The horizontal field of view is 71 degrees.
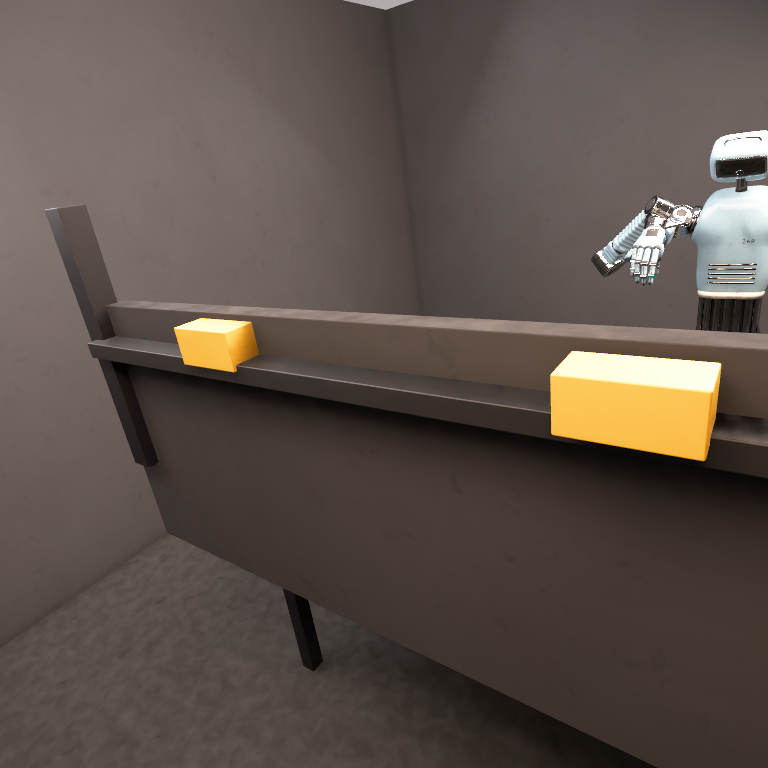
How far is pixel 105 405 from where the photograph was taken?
2.21 metres

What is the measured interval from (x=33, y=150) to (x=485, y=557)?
82.96 inches

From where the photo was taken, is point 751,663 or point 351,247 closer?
point 751,663

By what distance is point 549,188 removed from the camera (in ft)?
10.51

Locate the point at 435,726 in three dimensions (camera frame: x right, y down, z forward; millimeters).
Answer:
(144, 960, 1495)

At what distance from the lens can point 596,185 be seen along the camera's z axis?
3.05 m

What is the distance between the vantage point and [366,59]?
3.26 metres

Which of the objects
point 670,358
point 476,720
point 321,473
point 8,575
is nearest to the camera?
point 670,358

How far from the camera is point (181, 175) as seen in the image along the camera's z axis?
2.36m

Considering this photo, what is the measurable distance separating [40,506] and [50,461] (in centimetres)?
17.5

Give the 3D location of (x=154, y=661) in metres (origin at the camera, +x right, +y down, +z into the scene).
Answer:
(-0.790, 0.955, 1.836)

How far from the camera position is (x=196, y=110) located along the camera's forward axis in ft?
7.81

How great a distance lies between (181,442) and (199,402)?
143mm

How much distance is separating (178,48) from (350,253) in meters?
1.40

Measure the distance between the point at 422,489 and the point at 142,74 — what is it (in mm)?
2274

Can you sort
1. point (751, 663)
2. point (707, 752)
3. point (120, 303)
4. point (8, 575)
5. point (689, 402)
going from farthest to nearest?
point (8, 575) > point (120, 303) > point (707, 752) > point (751, 663) > point (689, 402)

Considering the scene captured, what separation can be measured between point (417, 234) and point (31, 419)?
2707mm

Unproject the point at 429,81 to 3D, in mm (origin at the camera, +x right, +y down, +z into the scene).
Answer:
(287, -1911, 3368)

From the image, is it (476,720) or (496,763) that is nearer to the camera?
(496,763)

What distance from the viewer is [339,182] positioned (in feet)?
10.47

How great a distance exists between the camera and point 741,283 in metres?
1.98

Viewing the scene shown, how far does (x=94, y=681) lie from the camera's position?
5.882ft

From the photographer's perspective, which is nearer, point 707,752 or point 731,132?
point 707,752
